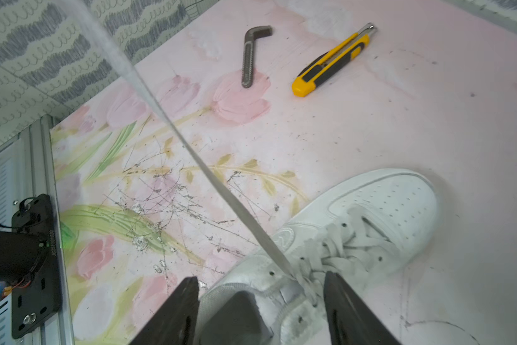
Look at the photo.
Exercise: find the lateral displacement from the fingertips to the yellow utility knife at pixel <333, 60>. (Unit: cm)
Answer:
10.9 centimetres to the right
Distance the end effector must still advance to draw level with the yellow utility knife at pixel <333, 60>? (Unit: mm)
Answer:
about 293 millimetres
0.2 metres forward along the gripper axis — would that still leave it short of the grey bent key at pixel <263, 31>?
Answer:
yes
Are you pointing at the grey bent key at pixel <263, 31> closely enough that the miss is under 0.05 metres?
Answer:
no
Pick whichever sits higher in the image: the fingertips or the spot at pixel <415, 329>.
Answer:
the fingertips
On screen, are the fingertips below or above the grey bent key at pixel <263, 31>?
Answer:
below
